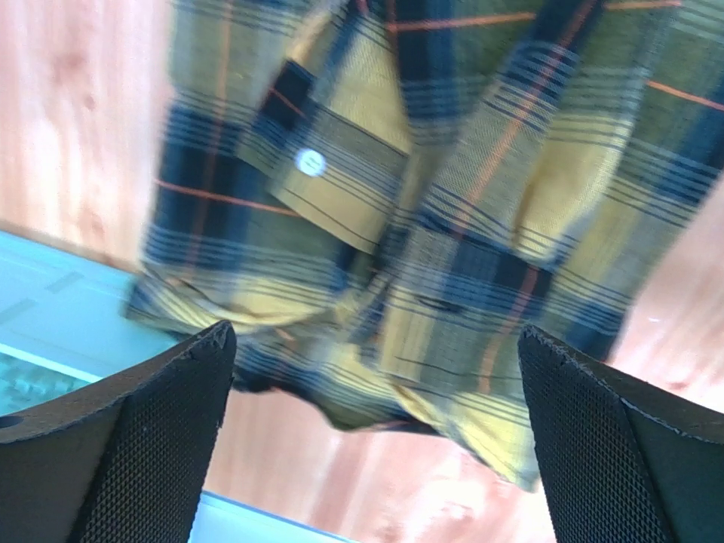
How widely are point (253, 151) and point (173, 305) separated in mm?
91

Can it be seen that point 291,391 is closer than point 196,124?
No

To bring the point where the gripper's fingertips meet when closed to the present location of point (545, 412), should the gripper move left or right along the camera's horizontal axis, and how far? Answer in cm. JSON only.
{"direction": "right", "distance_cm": 4.2}

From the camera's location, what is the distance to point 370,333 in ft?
0.874

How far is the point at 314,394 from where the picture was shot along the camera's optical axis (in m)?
0.318

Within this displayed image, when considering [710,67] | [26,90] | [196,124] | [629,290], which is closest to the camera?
[710,67]

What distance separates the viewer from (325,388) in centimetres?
31.5

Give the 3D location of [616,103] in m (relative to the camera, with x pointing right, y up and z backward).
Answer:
(0.105, 0.069, -0.198)

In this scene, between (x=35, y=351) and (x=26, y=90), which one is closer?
(x=35, y=351)

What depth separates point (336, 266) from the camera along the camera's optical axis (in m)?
0.272

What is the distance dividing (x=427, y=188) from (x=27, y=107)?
235 millimetres

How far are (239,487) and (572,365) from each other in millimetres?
340

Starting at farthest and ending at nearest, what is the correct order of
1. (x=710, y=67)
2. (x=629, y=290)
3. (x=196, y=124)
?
1. (x=196, y=124)
2. (x=629, y=290)
3. (x=710, y=67)

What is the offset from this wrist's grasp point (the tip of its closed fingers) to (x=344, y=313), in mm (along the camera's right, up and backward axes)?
(-14, -4, -134)

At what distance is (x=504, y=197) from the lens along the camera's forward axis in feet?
0.684

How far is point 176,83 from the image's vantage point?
0.242 metres

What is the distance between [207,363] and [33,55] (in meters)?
0.246

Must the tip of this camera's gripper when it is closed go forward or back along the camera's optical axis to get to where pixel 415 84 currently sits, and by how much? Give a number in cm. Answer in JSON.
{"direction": "forward", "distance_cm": 7.0}

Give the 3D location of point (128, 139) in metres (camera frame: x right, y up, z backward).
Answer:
(-0.131, 0.074, -0.278)

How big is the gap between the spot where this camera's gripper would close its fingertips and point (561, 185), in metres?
0.115

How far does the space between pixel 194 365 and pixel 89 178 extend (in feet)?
0.750

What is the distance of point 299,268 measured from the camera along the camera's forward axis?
270 mm

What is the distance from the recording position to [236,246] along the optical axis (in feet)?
0.859

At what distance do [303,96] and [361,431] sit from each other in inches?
8.31

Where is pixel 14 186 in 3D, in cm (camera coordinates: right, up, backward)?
(-21.4, 5.2, -30.7)

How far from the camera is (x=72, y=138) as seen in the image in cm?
28.6

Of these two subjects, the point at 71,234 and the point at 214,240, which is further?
the point at 71,234
